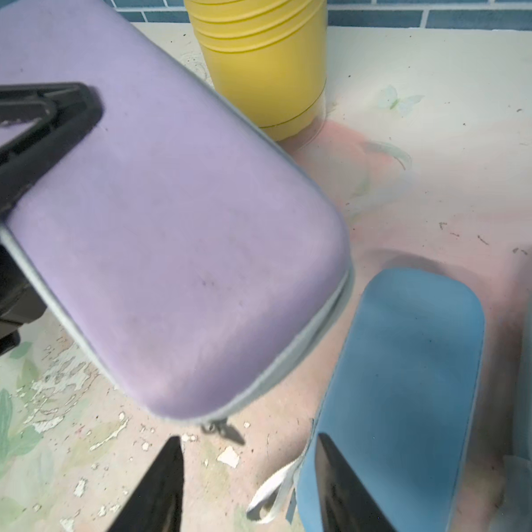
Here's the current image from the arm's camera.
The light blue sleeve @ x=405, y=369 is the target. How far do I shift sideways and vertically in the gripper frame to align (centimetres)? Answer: right by 10.3, then down by 4.5
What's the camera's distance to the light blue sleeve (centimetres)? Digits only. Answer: 18.8
